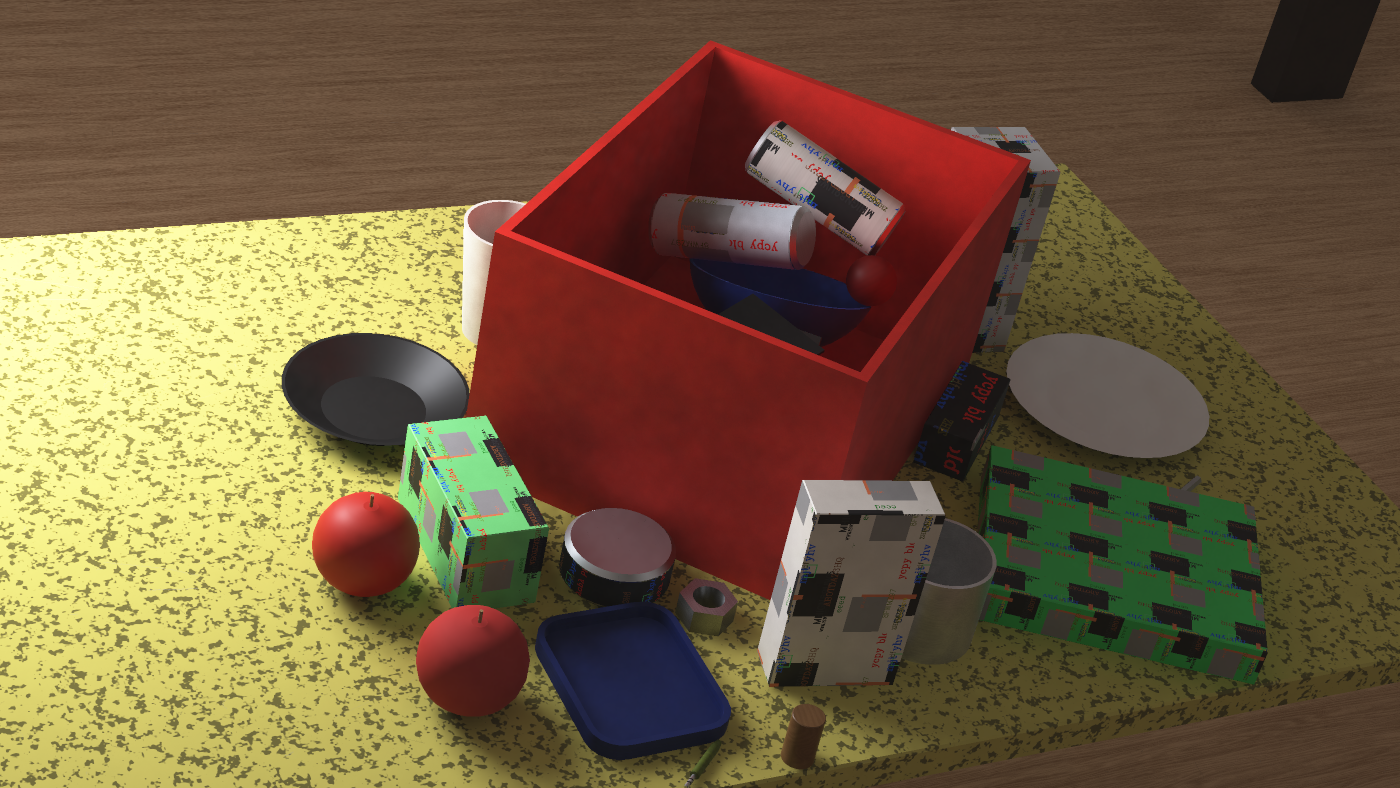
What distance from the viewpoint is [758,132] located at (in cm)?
205.9

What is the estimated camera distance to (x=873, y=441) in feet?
5.840

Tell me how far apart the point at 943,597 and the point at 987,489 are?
20.1 centimetres

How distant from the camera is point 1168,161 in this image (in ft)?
13.121

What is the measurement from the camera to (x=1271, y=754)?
280.6 cm

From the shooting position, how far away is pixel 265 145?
3.506 meters

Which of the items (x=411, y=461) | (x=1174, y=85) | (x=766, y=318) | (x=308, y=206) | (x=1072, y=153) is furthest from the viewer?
(x=1174, y=85)

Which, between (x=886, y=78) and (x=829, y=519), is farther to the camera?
(x=886, y=78)

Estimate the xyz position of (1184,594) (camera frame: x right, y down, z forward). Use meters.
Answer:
(0.379, 0.157, 1.835)

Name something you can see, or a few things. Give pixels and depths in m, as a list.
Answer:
- can (824,187): 1.956 m
- bowl (784,287): 2.065 m

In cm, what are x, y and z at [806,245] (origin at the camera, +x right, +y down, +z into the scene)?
(8.8, -12.3, 194.8)

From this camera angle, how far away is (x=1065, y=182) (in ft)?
7.936

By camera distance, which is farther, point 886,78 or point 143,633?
point 886,78

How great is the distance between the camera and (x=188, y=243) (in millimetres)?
2037

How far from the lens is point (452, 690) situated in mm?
1590

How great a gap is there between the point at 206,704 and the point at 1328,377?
233.0 centimetres

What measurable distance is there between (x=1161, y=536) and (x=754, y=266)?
432 mm

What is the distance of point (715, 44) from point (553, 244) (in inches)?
11.96
